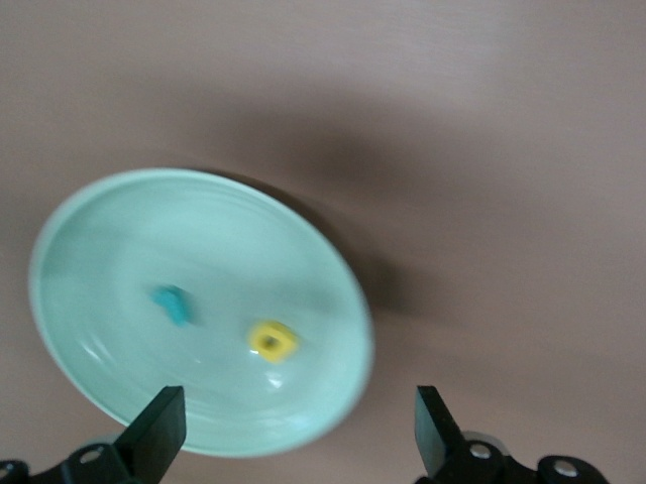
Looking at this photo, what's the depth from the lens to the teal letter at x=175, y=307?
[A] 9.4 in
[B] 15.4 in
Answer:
[A]
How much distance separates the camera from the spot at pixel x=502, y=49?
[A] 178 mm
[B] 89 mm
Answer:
[A]
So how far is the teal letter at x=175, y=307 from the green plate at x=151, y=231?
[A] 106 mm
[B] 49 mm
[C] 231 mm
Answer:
[B]
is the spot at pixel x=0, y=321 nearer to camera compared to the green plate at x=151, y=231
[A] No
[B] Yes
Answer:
[A]
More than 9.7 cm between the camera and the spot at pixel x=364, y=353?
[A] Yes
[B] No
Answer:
[A]
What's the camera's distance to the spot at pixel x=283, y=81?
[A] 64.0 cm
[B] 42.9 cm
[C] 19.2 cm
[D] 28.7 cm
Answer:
[C]
